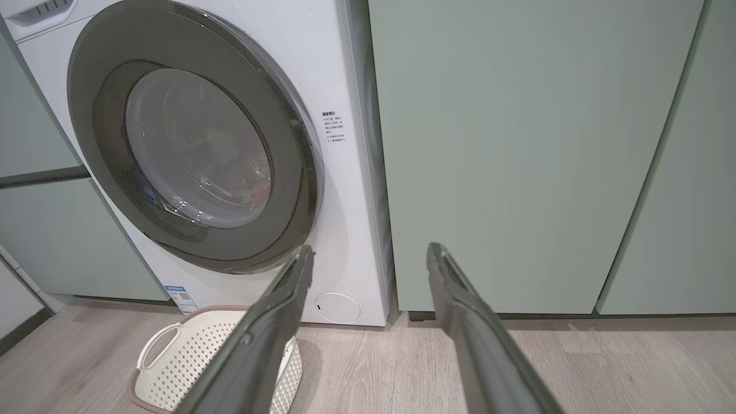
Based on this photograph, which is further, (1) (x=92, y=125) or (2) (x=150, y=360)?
(2) (x=150, y=360)

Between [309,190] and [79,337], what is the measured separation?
3.333 feet

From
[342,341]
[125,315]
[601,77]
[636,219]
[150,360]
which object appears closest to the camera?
[601,77]

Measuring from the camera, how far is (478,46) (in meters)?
0.368

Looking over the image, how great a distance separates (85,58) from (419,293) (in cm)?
73.7

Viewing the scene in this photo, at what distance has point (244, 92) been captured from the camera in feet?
1.401

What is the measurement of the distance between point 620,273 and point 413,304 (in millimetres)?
404

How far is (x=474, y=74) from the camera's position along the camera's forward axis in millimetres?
385

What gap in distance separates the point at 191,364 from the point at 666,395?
97.6cm

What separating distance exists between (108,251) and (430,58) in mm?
899

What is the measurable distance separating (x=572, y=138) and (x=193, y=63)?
58.6 cm

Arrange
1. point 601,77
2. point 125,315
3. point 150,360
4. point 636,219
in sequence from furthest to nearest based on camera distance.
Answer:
point 125,315
point 150,360
point 636,219
point 601,77

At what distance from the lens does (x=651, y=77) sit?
1.169ft

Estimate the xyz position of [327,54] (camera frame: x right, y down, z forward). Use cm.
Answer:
(-5.6, -21.6, 39.1)

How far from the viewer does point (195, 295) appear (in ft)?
2.438

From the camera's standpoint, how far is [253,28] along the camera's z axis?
391 millimetres

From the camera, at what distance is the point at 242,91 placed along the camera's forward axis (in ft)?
1.394

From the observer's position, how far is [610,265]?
0.514 metres

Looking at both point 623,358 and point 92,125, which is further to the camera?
point 623,358

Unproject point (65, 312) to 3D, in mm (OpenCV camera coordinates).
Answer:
(-1124, 387, 983)

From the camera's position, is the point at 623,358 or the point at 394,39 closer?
the point at 394,39

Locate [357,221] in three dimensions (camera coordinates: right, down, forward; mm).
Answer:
(-18, 26, 530)

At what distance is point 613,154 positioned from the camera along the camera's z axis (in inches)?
16.29
